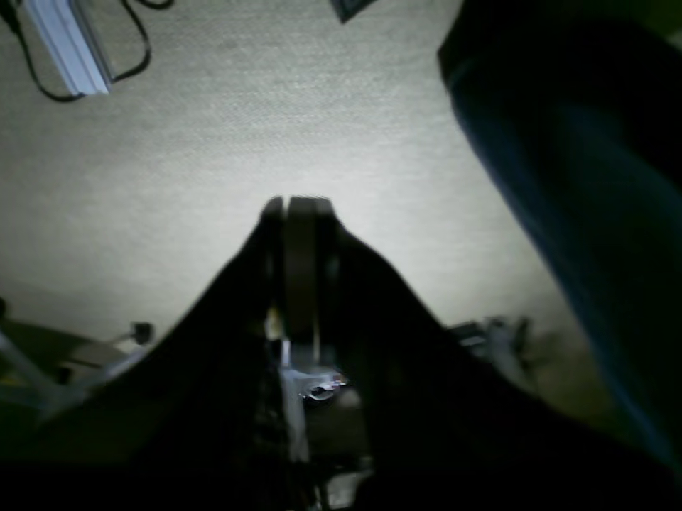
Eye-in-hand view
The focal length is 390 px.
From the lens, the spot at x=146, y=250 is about 966 millimetres away.
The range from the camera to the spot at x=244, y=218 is 951 millimetres.
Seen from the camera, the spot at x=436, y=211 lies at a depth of 1055 millimetres.
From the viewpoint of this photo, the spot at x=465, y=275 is 1298 millimetres away.
